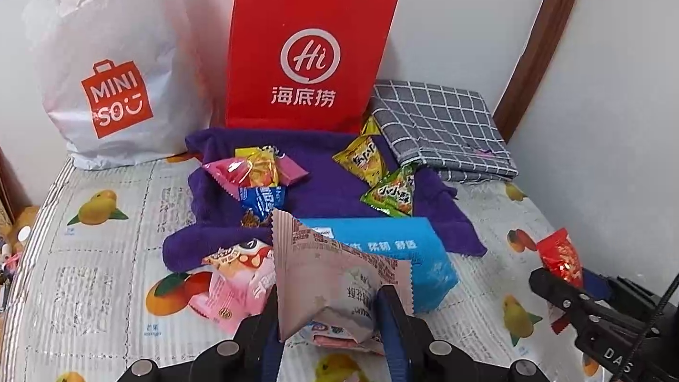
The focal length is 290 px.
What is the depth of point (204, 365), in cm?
6.6
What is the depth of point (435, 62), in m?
0.536
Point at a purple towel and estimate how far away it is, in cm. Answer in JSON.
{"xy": [331, 191], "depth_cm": 39.4}
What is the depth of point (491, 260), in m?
0.367
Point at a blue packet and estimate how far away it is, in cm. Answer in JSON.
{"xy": [259, 200], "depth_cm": 30.3}
